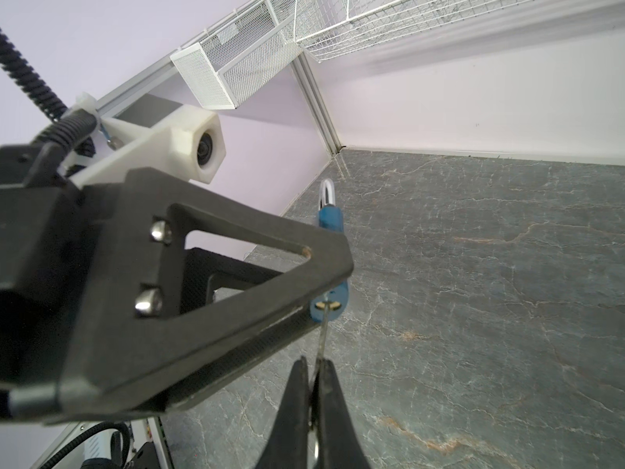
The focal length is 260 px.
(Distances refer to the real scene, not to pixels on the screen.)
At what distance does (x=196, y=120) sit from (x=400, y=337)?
1.155 feet

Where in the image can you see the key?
(324, 328)

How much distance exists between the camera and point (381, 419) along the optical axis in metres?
0.322

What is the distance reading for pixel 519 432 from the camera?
0.871 feet

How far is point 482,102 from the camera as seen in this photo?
1.573ft

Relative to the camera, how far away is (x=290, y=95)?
27.24 inches

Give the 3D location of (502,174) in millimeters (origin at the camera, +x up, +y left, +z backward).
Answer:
(99, -334, -464)

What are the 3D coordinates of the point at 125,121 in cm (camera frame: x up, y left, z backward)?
(5.5, 9.6, -13.3)

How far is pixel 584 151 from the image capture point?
420 millimetres

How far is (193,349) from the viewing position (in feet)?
0.226

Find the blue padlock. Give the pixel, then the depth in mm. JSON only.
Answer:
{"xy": [333, 304], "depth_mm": 111}

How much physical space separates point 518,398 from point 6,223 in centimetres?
39.5

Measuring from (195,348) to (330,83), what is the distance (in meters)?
0.734

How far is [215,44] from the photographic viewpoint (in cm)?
52.6

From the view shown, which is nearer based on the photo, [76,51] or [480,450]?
[480,450]

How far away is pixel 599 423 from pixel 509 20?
0.479 meters

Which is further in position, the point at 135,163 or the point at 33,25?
the point at 33,25

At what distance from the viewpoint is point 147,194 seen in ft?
0.275

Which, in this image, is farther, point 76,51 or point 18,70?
point 76,51
